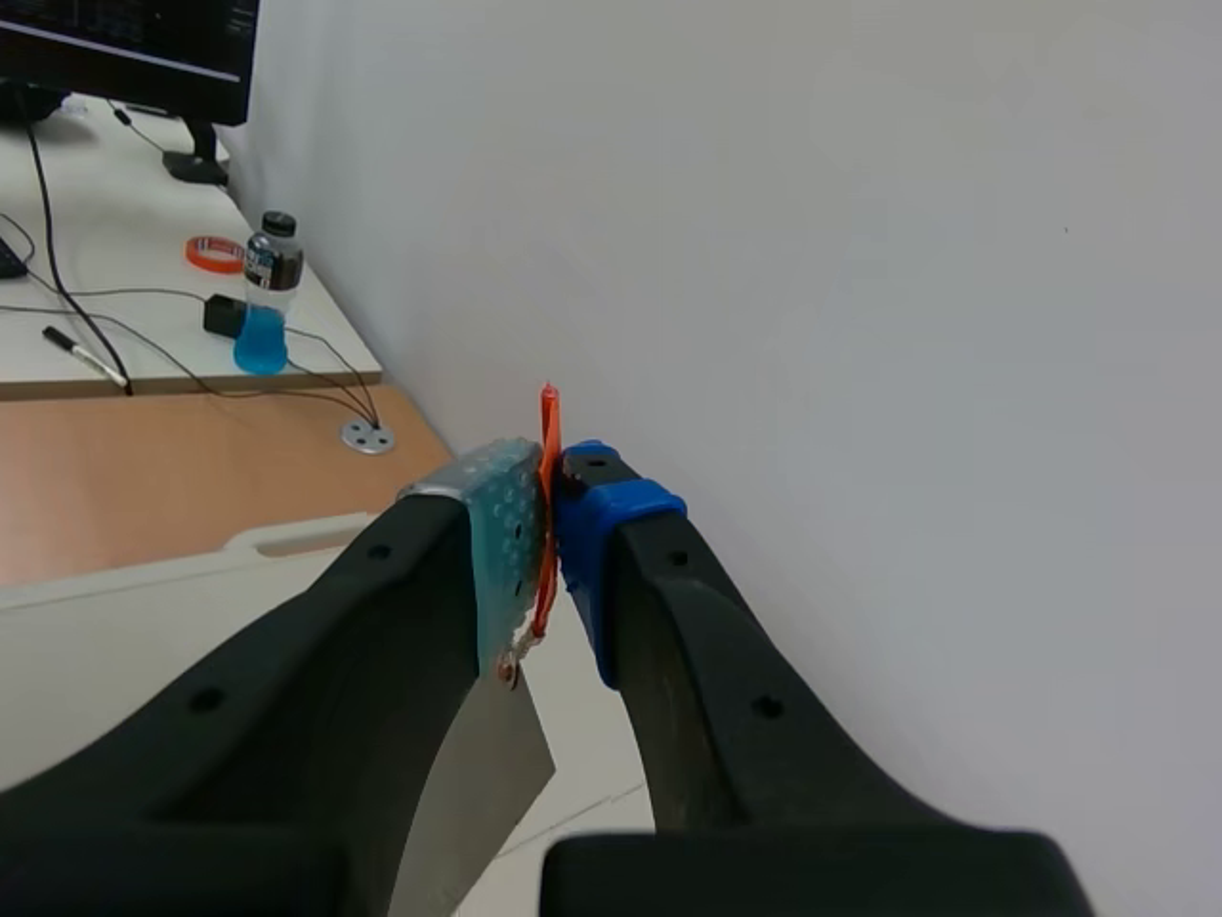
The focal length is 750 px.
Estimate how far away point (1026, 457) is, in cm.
52.9
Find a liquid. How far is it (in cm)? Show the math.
Position in the image: (260, 352)
Endpoints: (260, 306), (260, 373)
Span in the image = 373 − 306 = 67 px
True span ≈ 9.4 cm
Depth = focal length × true span / span in the image = 750 × 9.4 / 67 = 105.2 cm
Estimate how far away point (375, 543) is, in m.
0.09
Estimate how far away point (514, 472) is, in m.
0.12
